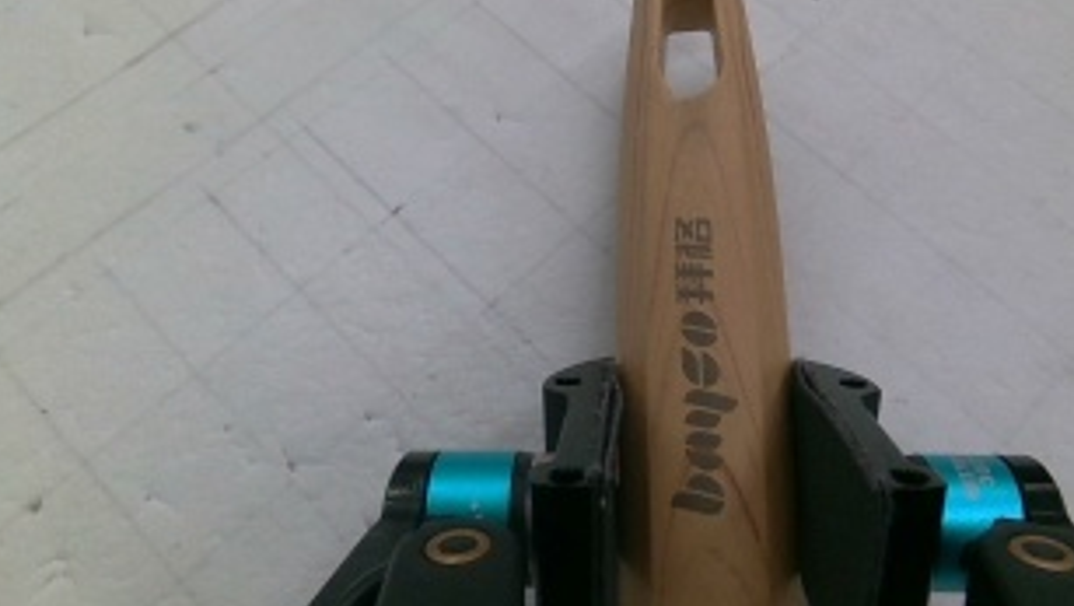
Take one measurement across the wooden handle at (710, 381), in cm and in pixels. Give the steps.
Physical span ≈ 1.9 cm
Edge pixels: (624, 382), (785, 381)
Apparent span = √((785 − 624)² + (382 − 381)²) = 161 px
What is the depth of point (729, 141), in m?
0.094
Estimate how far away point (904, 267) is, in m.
0.126
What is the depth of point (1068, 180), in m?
0.132
